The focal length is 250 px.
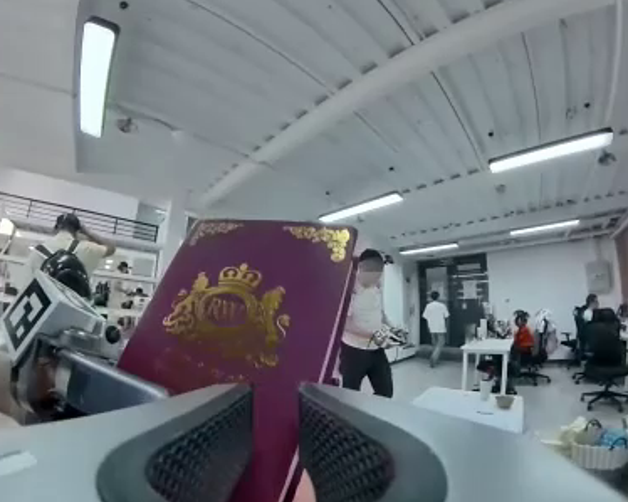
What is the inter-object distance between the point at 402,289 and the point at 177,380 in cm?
548.4

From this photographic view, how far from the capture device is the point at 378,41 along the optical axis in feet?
4.775

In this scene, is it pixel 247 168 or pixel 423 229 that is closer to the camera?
pixel 247 168

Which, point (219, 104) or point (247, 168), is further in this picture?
point (247, 168)

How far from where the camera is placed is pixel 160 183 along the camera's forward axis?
3.336 metres

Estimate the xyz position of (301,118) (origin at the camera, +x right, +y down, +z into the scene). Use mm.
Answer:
(-92, -1220, 2197)

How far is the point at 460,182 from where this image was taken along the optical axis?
3.167 m

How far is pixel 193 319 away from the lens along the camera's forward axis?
0.159m

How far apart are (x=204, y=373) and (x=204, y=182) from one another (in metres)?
3.708

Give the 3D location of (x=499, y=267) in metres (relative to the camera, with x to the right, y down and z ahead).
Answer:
(4.001, 0.333, 4.972)

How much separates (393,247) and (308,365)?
5559 mm

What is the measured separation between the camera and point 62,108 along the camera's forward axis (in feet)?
4.667

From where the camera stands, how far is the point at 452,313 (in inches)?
206.10

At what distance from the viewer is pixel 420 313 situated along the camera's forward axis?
208.18 inches

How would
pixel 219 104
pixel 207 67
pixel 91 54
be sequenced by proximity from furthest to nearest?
pixel 219 104 > pixel 207 67 > pixel 91 54

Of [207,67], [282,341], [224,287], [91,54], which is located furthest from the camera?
[207,67]

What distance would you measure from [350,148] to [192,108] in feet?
5.451

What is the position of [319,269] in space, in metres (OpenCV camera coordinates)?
(0.004, 0.012, 0.162)

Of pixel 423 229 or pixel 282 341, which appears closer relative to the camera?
pixel 282 341

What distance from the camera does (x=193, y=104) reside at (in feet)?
6.414

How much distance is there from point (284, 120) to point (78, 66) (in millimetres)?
1783

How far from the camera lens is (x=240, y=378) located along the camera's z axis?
0.439ft

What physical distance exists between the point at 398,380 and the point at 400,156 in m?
3.447
